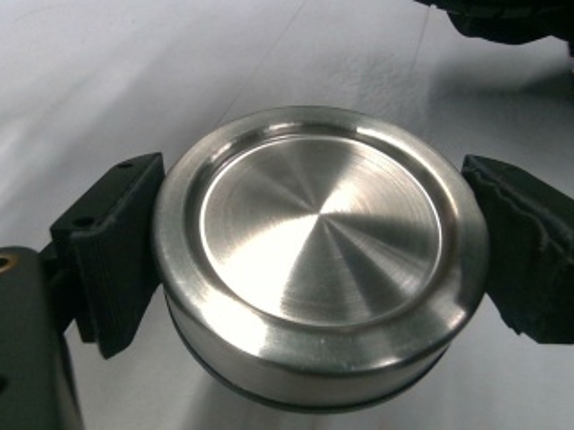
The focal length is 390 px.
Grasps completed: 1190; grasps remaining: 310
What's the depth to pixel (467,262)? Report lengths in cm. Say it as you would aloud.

Eight centimetres.

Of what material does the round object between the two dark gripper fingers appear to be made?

Brushed metal, likely stainless steel

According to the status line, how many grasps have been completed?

1190 grasps

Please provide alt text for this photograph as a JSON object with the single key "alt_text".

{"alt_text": "A round, shiny silver object positioned between two black gripper fingers above a pale surface."}

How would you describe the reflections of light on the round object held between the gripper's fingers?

Bright highlights fan out from the centre of its top in a radial pattern.

